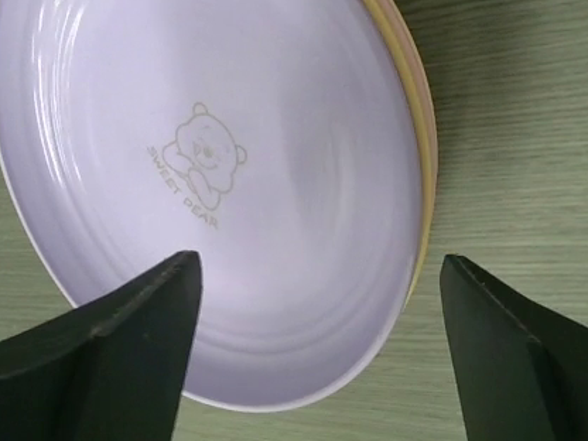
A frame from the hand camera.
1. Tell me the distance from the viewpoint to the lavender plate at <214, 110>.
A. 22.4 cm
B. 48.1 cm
A
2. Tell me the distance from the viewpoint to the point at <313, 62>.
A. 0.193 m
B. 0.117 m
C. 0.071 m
A
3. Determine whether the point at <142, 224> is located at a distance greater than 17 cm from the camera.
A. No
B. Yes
B
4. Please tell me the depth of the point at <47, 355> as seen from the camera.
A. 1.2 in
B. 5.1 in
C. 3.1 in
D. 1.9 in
C
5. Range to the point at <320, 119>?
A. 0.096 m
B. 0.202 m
B
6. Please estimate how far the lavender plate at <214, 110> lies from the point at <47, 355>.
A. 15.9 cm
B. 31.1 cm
A
